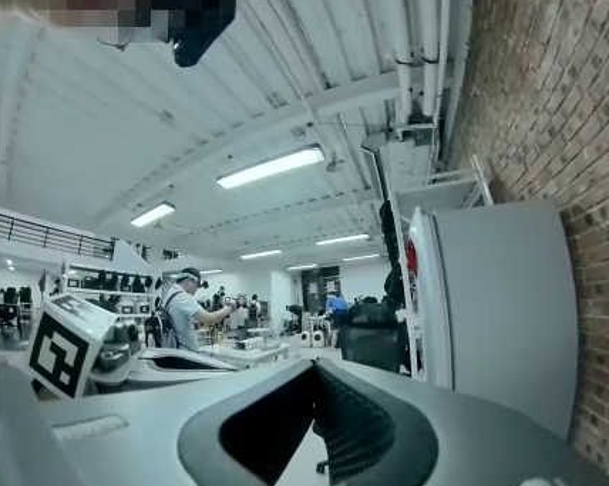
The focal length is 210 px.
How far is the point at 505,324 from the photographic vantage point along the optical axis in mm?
492

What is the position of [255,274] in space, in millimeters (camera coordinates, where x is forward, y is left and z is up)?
(4325, 1009, -651)

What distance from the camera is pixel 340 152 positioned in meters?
2.495

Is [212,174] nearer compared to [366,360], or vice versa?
[366,360]

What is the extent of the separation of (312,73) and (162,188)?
2.351 m

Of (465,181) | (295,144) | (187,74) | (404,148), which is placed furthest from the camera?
(295,144)

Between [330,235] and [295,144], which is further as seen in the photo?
[330,235]

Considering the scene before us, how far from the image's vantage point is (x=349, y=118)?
199.8cm

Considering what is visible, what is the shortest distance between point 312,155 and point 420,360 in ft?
6.025

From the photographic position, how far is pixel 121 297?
11.684 feet

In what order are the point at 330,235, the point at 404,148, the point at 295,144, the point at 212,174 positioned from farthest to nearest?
the point at 330,235 → the point at 212,174 → the point at 295,144 → the point at 404,148

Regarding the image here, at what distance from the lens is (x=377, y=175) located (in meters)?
2.517

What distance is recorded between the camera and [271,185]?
311.5cm

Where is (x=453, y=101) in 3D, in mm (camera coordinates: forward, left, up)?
(1314, -1150, 1136)

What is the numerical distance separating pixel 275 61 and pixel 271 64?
44 millimetres

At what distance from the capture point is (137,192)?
2753 millimetres

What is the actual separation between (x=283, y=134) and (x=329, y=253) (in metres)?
2.438

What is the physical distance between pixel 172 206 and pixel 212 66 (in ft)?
6.611

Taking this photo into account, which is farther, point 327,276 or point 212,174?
point 327,276

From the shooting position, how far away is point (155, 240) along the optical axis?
157.32 inches

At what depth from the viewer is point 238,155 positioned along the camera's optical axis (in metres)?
2.431

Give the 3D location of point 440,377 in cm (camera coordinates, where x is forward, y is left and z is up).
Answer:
(54.6, -43.7, -43.3)

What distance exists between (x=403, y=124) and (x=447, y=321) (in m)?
1.647
